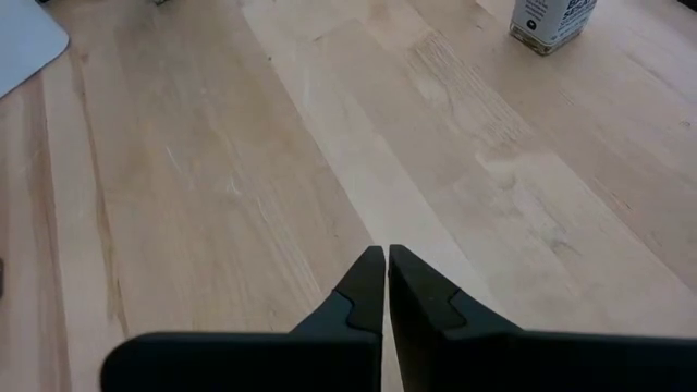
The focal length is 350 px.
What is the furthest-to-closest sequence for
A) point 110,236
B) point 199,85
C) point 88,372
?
point 199,85, point 110,236, point 88,372

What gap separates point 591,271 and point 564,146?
3.45 inches

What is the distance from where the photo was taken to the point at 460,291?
0.074 metres

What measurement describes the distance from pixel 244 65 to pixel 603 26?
0.311m

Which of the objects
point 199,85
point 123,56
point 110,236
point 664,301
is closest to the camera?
point 664,301

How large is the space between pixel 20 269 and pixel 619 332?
438 millimetres

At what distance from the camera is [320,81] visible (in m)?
0.312

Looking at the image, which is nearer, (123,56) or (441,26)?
(441,26)

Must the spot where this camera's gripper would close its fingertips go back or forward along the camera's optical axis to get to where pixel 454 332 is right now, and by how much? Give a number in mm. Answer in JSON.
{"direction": "back", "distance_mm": 52}

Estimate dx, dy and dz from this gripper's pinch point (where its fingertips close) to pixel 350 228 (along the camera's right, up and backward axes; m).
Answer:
(-0.011, -0.003, -0.141)

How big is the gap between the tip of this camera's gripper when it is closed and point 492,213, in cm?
15.1

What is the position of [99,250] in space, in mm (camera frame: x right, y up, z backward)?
(-205, -44, -285)

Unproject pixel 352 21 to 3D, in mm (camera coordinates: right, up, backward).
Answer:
(2, 169, -336)

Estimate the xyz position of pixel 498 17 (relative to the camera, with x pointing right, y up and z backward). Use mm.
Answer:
(128, 155, -302)

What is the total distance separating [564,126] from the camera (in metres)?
0.249

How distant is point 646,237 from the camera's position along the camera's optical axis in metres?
0.210

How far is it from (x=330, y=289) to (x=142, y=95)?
0.282 m

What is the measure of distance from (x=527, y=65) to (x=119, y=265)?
0.359 metres

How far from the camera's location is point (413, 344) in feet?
0.245

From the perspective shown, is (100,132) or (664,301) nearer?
(664,301)

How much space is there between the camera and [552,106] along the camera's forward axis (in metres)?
0.258

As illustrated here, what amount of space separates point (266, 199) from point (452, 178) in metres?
0.141

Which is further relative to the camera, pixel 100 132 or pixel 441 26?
pixel 100 132

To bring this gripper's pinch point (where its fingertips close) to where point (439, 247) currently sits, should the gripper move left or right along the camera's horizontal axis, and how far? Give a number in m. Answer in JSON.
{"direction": "right", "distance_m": 0.048}

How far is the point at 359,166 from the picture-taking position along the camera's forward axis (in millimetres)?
270

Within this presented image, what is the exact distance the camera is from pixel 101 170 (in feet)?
1.052

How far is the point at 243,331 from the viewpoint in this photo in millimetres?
235
